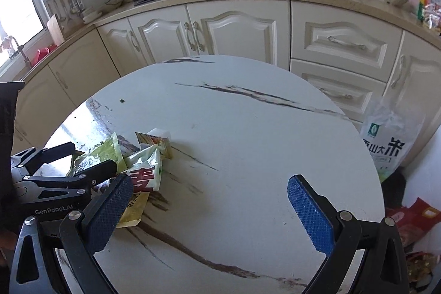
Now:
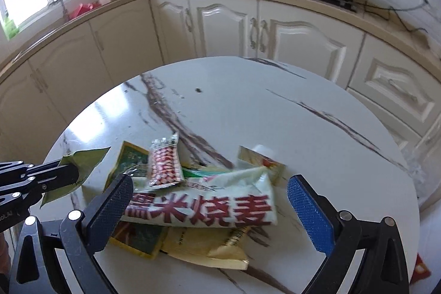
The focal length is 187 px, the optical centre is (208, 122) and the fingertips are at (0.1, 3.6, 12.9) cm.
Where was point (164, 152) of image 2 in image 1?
[94, 152]
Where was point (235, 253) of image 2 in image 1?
[134, 215]
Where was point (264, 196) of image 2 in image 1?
[152, 167]
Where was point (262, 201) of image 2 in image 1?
[150, 171]
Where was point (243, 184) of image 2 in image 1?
[140, 161]
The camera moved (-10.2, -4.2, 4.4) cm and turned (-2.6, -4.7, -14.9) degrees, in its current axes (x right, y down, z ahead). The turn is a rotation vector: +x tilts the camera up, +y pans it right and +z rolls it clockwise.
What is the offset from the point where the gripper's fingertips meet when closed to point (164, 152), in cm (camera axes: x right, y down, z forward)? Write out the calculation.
Same point in image 1: (94, 152)
Lens distortion: too large to triangulate
Estimated depth ≈ 20.2 cm
Right of the camera ≈ -4.9 cm
Down from the camera ≈ 3.3 cm
From the fingertips = (right, down, depth) − fingertips = (-4.9, 3.3, 20.2) − (0.1, 3.6, 12.9) = (-5.0, -0.3, 7.3) cm
Between the fingers? no
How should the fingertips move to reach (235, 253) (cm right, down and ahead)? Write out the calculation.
Same point in image 1: (134, 215)
Lens distortion: too large to triangulate
Estimated depth ≈ 12.4 cm
Right of the camera ≈ 2.2 cm
Down from the camera ≈ 10.7 cm
From the fingertips = (right, down, depth) − fingertips = (2.2, 10.7, 12.4) − (0.1, 3.6, 12.9) = (2.1, 7.1, -0.5) cm
Between the fingers? no
